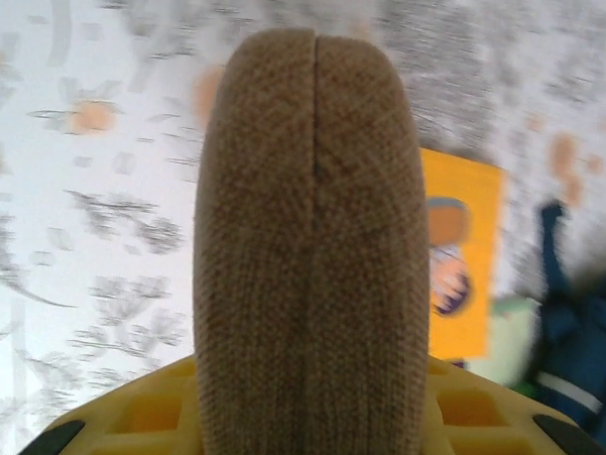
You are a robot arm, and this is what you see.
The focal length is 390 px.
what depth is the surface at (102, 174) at Looks like 18.3 cm.
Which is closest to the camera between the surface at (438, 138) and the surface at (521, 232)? Pretty sure it's the surface at (438, 138).
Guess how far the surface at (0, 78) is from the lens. That's 15.9 cm.
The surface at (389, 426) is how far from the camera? Maybe 5.3 cm.
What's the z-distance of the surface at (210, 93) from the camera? Depth: 19.9 cm.
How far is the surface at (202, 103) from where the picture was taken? 19.8 cm from the camera.
